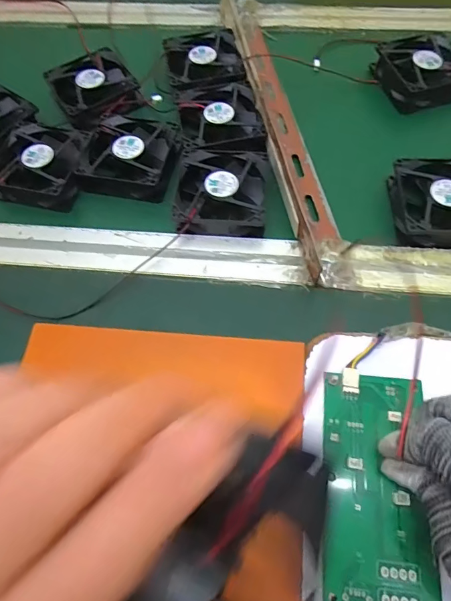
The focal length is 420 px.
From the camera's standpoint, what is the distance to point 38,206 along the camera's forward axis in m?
0.40

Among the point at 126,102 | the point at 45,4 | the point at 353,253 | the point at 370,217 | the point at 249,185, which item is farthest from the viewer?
the point at 45,4

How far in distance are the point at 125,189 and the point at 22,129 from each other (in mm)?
126

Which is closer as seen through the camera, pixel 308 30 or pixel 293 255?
pixel 293 255

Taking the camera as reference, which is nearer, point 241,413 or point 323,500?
point 241,413

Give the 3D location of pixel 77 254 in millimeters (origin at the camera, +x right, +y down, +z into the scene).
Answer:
(-130, -40, 367)

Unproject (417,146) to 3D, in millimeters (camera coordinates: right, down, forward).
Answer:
(210, -168, 457)

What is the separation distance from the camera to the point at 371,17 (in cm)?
49.9

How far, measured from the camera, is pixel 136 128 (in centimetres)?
41.1

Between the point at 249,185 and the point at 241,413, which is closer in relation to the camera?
the point at 241,413

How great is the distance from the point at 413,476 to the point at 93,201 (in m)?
0.35

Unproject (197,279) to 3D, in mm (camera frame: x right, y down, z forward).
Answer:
(-24, -18, 349)

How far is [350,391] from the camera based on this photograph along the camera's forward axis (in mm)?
280

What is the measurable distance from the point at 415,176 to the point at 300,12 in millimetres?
293

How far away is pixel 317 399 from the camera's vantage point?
0.29 metres

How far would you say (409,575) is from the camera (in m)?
0.24

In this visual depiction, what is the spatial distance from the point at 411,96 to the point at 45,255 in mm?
385

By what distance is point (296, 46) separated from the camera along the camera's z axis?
0.48m

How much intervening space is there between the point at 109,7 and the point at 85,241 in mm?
352

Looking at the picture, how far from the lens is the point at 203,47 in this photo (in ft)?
1.47

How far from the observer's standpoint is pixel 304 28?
49.5cm

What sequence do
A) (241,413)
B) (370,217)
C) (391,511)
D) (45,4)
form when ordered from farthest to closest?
(45,4)
(370,217)
(391,511)
(241,413)

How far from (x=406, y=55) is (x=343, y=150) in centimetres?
10.8
